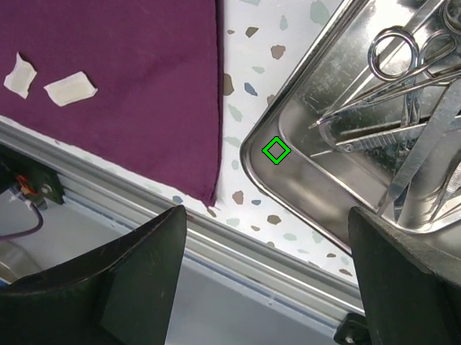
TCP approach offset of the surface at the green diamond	93 millimeters.
